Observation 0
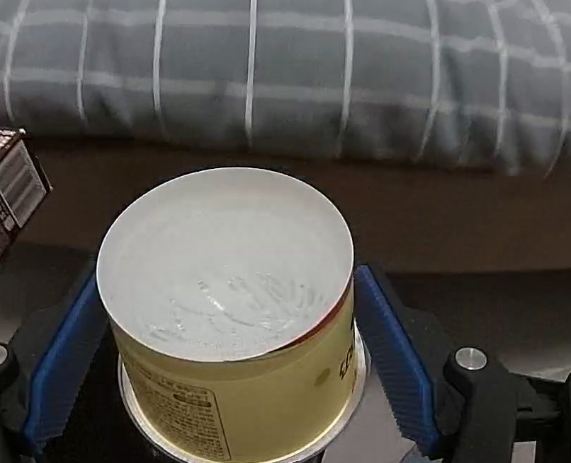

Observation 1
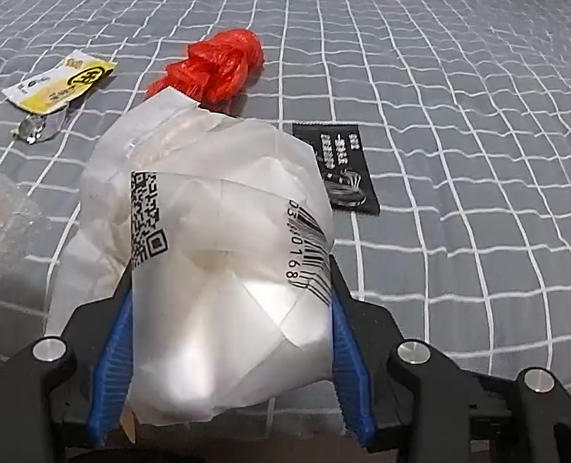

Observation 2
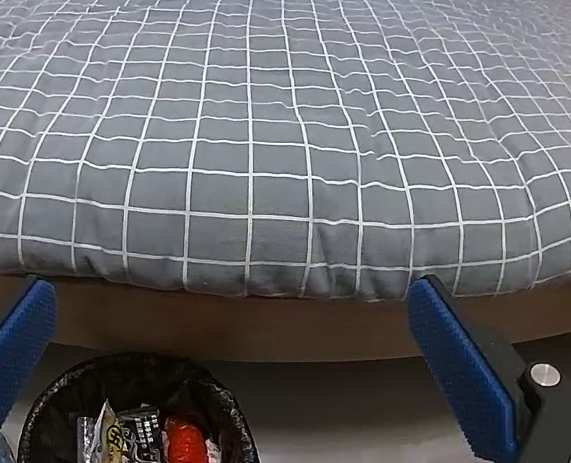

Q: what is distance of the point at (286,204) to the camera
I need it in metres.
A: About 0.346 m from the camera.
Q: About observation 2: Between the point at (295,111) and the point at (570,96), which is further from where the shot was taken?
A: Probably the point at (570,96).
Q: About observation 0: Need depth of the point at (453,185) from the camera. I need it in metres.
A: It's roughly 0.290 m from the lens.
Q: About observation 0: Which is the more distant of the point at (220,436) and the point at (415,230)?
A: The point at (415,230) is further.
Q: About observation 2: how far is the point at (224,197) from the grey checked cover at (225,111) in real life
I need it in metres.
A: Around 0.109 m, point to point.
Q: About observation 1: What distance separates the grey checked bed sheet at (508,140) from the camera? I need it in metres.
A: About 0.387 m.
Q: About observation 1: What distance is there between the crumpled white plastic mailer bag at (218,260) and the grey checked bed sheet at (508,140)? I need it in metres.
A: About 0.386 m, straight-line.
